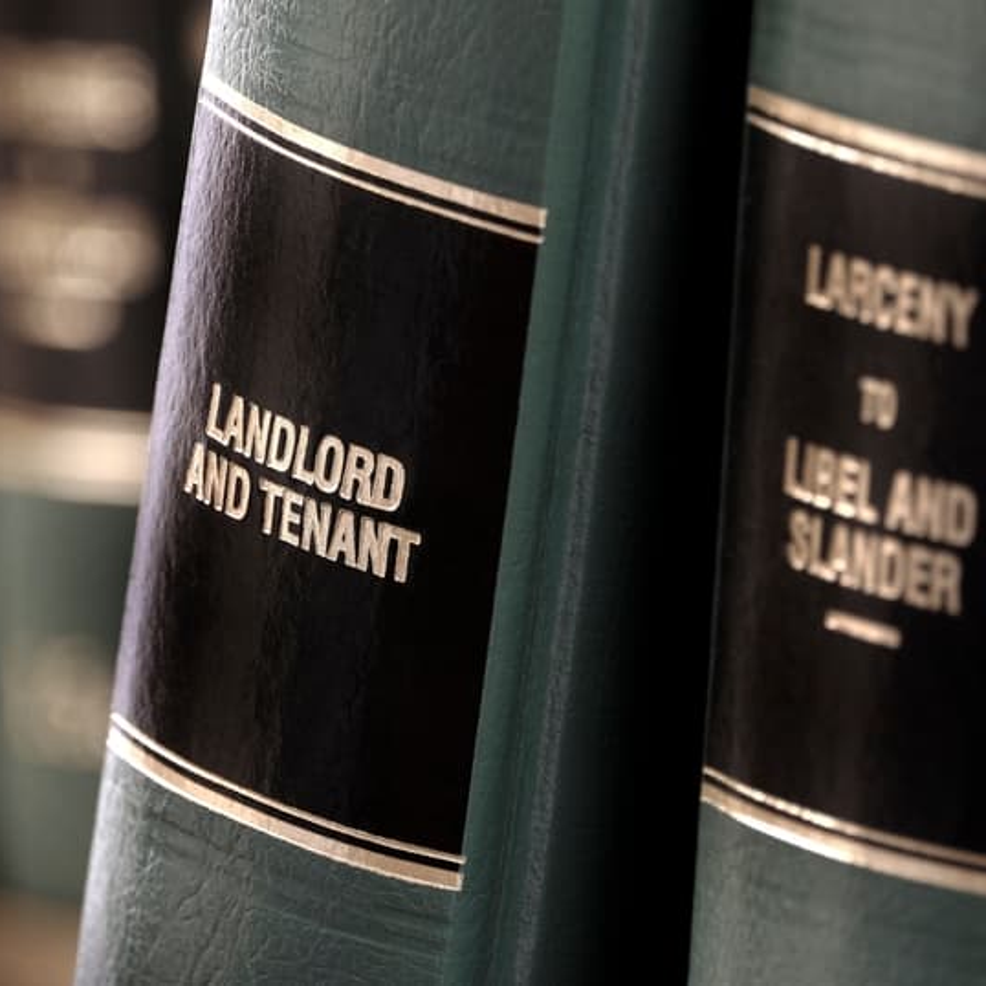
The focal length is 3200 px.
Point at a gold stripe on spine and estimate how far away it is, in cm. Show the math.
Position in the image: (272, 823)
Opposite edges: (107, 743), (459, 889)
Size in the image = √((459 − 107)² + (889 − 743)²) = 381 px
Physical size ≈ 5.3 cm
Depth = focal length × physical size ÷ size in the image = 3200 × 5.3 ÷ 381 = 44.5 cm
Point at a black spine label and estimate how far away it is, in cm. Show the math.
Position in the image: (902, 503)
Opposite edges: (897, 134), (908, 876)
Size in the image = √((908 − 897)² + (876 − 134)²) = 742 px
Physical size ≈ 9.5 cm
Depth = focal length × physical size ÷ size in the image = 3200 × 9.5 ÷ 742 = 41.0 cm
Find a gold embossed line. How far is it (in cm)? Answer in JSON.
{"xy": [886, 849], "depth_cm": 41.5}
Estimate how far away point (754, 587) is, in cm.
42.7
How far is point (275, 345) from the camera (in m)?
0.440
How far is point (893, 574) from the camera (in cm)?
41.1
